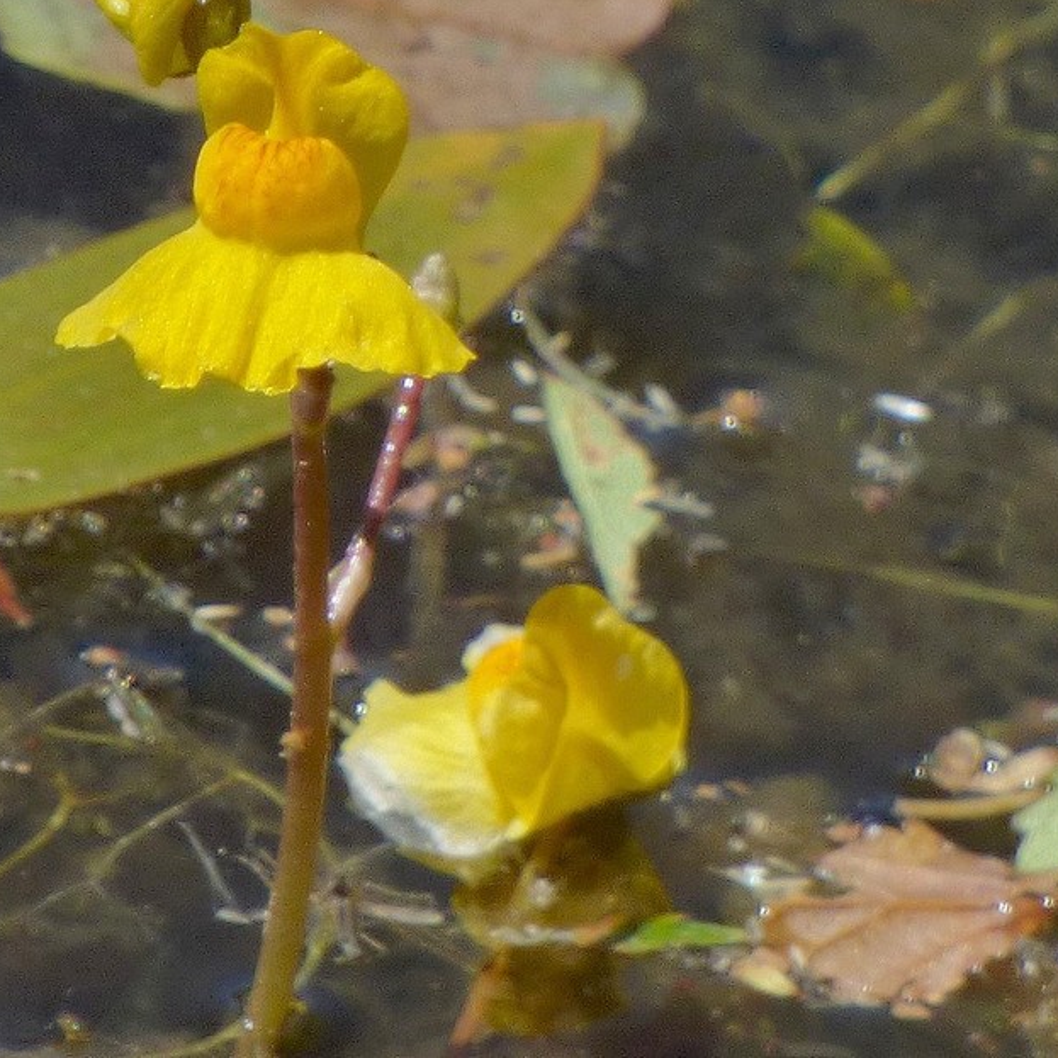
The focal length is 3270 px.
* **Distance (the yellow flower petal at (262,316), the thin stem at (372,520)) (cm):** 2
